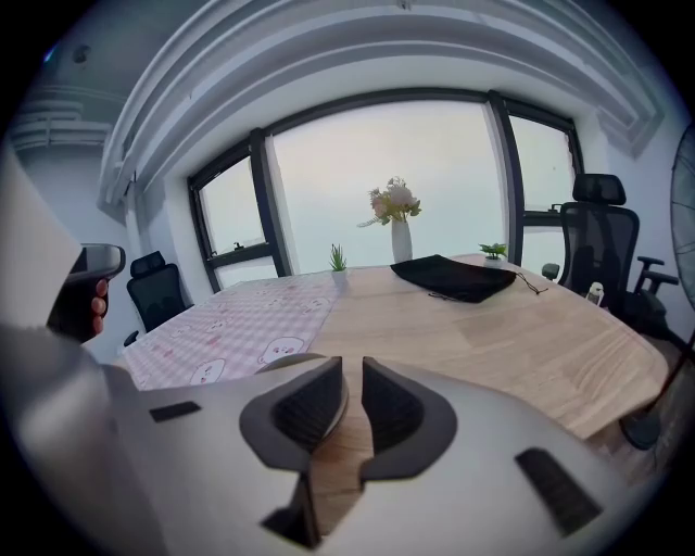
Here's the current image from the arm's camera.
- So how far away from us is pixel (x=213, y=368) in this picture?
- About 23.3 centimetres from the camera.
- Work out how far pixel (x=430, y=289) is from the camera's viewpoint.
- Looks like 40.8 centimetres.
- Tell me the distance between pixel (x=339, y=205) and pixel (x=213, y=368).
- Best guess: 105.8 centimetres.
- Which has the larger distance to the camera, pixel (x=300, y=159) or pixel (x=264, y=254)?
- My answer is pixel (x=264, y=254).
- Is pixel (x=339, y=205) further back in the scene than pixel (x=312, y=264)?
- No
